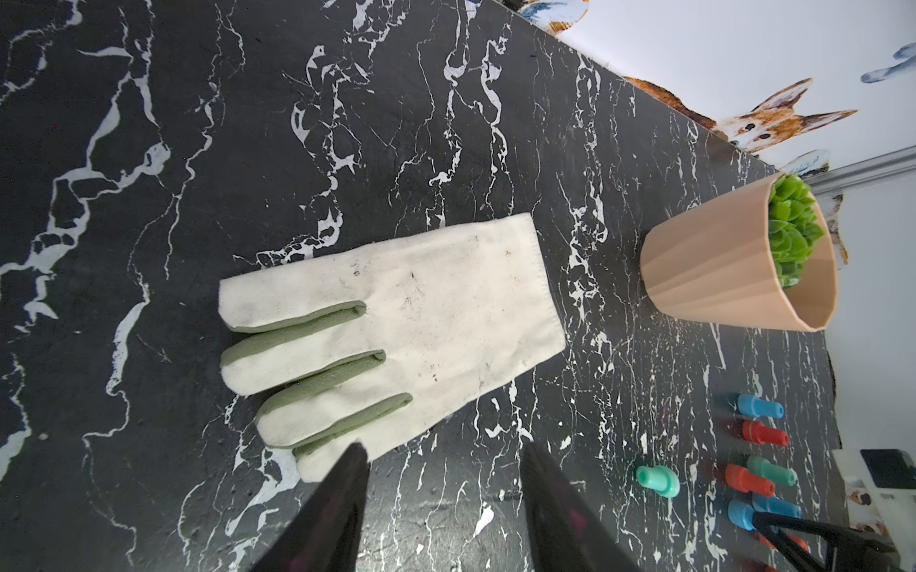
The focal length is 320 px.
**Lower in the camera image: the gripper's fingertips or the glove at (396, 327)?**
The gripper's fingertips.

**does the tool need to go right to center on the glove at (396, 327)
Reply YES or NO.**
NO.

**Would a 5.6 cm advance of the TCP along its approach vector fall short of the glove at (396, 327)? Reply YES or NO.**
YES.

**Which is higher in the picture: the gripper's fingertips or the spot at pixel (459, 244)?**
The spot at pixel (459, 244).

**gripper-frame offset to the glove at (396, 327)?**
3.8 cm left / 4.7 cm down / 13.2 cm forward.

